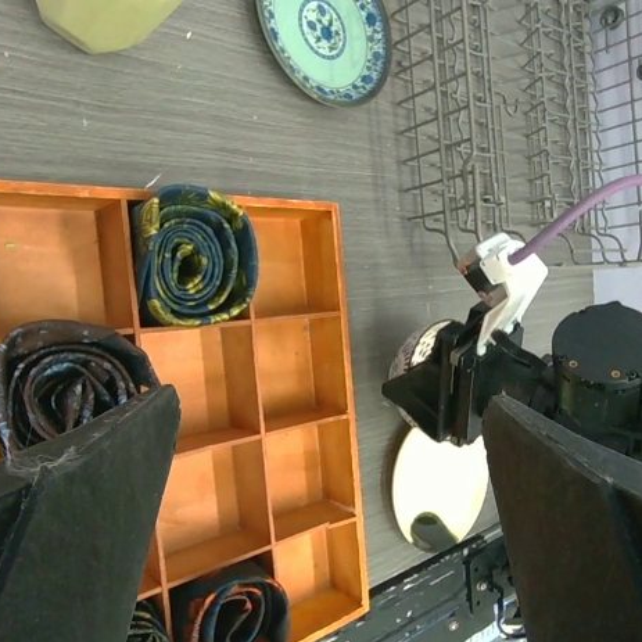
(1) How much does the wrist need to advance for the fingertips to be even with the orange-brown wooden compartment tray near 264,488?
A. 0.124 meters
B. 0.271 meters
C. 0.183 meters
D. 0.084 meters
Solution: D
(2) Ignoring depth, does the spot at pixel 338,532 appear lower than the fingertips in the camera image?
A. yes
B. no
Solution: A
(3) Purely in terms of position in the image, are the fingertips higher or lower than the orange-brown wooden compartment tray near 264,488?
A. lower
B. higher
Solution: B
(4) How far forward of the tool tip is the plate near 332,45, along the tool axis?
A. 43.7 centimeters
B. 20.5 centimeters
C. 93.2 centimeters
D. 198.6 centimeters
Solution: A
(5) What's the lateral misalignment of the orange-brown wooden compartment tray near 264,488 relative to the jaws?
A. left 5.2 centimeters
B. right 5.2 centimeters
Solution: A
